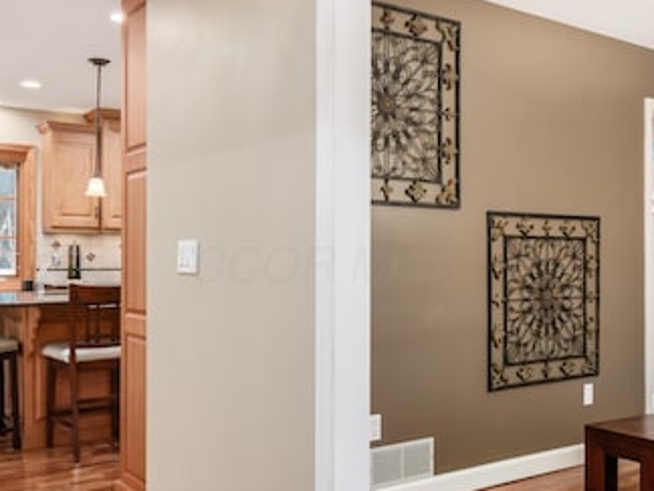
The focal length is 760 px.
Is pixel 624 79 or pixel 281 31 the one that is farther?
pixel 624 79

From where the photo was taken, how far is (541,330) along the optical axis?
13.5 ft

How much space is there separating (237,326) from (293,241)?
0.44 meters

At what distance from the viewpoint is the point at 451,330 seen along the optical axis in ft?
12.3

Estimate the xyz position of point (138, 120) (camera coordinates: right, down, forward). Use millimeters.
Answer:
(-822, -544, 3297)

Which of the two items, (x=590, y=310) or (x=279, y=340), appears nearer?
(x=279, y=340)

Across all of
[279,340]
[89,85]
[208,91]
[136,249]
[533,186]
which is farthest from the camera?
[89,85]

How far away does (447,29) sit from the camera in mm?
3753

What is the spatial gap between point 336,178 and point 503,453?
2.51 meters

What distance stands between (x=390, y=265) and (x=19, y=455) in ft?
8.44

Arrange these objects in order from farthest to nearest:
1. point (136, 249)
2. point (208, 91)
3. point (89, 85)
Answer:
point (89, 85) > point (136, 249) > point (208, 91)

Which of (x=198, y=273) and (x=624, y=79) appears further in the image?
(x=624, y=79)

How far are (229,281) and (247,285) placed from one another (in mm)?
122

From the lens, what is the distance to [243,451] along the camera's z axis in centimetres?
239

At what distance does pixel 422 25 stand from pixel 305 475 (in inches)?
92.9

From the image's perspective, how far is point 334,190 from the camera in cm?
200

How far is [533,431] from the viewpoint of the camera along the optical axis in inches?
161

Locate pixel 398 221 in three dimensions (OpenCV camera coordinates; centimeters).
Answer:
(34, -11, 357)

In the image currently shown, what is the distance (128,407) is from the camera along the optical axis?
3.38m

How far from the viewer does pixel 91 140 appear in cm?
709

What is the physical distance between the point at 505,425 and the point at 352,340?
2.26m

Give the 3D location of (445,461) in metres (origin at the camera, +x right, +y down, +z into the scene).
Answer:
(0.59, 1.07, 3.73)

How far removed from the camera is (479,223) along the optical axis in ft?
12.7
